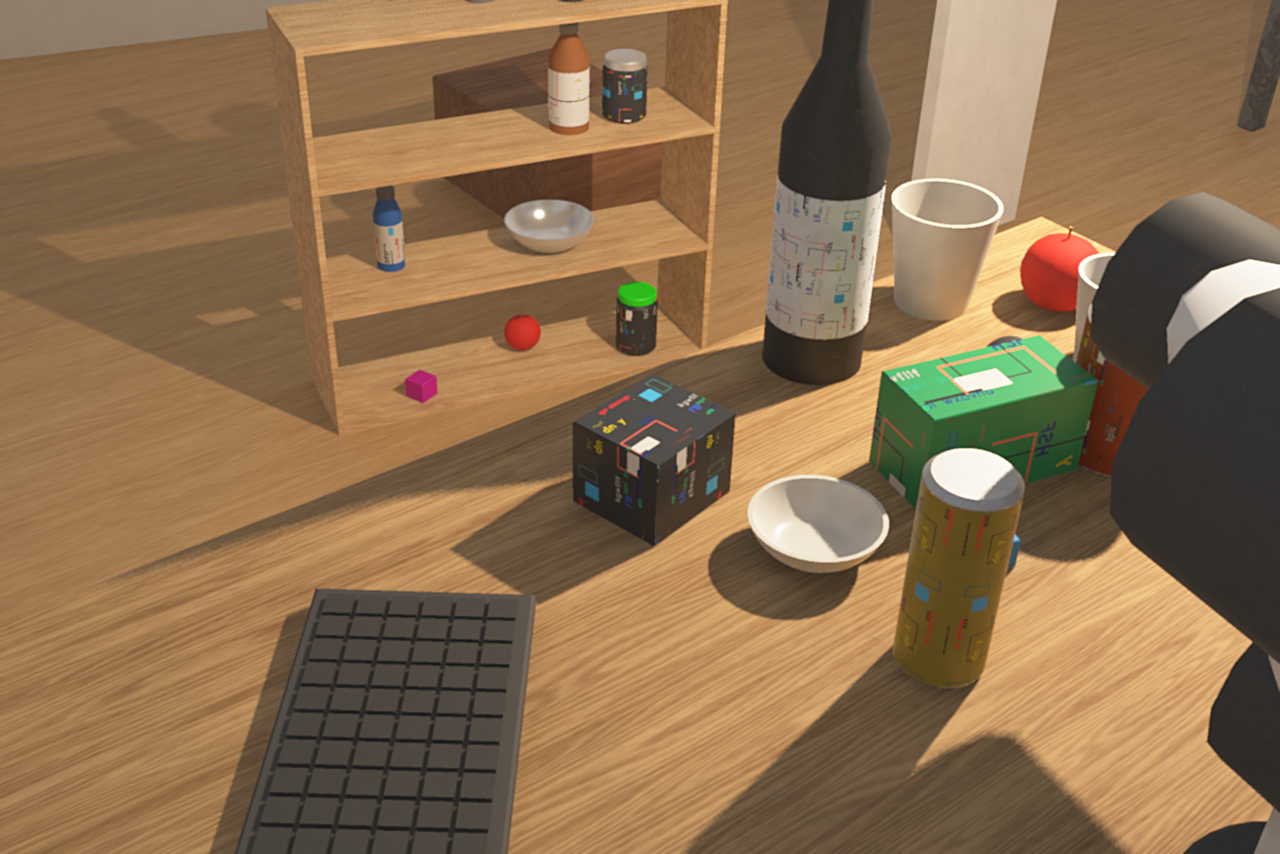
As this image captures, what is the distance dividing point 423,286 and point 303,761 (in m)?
1.627

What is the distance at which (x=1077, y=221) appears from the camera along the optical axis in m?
3.054

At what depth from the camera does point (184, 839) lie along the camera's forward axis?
2.334 ft

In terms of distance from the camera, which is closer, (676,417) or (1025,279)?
(676,417)

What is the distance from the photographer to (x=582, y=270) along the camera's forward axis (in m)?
2.366

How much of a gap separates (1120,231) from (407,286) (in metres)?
1.570

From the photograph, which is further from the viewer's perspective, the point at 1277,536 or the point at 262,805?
the point at 262,805

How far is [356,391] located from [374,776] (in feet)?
5.754

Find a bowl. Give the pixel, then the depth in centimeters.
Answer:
(817, 522), 92.5 centimeters

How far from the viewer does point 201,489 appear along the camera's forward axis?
7.257ft

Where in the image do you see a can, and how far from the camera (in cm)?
[956, 566], 75.6 cm

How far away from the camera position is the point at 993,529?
0.742m

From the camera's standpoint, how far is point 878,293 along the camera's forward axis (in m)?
1.185

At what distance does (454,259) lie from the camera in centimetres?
237.8

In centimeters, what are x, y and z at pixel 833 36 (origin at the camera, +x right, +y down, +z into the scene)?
(12.7, -25.7, 94.4)

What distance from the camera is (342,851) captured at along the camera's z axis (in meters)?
0.687

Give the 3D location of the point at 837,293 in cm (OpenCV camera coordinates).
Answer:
(14.1, -9.5, 102.4)

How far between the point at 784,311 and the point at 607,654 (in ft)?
1.083

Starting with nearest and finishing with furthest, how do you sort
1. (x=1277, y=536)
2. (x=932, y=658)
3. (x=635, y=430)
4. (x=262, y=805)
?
1. (x=1277, y=536)
2. (x=262, y=805)
3. (x=932, y=658)
4. (x=635, y=430)
